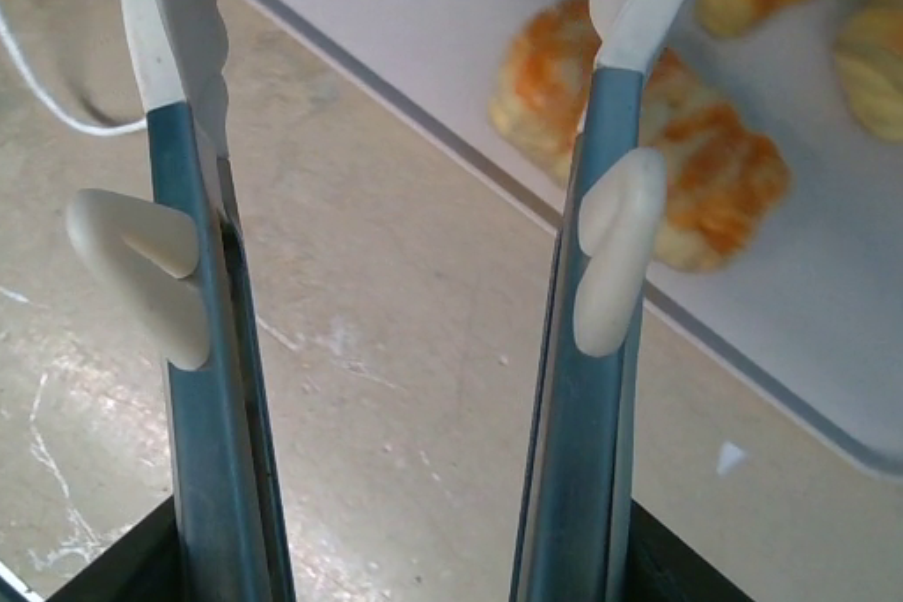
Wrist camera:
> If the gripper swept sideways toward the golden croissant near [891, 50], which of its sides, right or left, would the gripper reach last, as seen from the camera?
Right
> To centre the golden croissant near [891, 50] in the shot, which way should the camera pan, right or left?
Right
